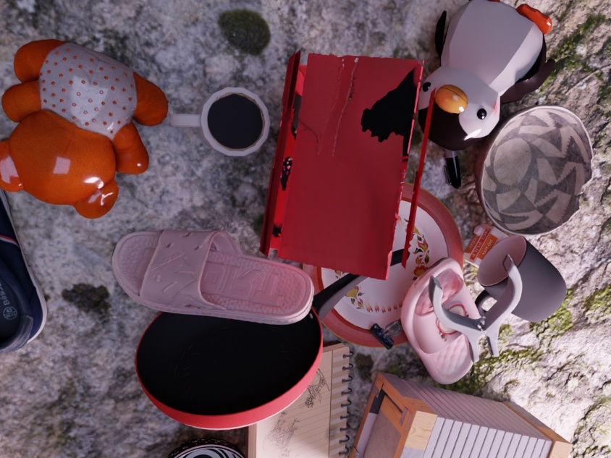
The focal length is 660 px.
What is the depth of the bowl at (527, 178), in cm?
90.9
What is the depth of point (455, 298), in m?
0.87
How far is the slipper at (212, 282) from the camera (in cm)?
75.4
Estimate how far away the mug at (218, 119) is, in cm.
76.1
